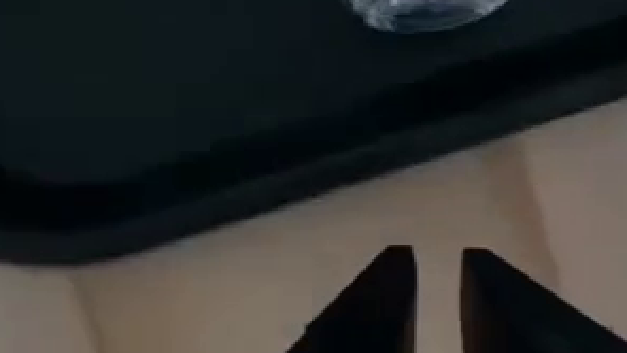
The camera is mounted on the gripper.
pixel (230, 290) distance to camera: 20.4 centimetres
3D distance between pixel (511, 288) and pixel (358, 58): 12.2 centimetres
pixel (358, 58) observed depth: 19.7 centimetres
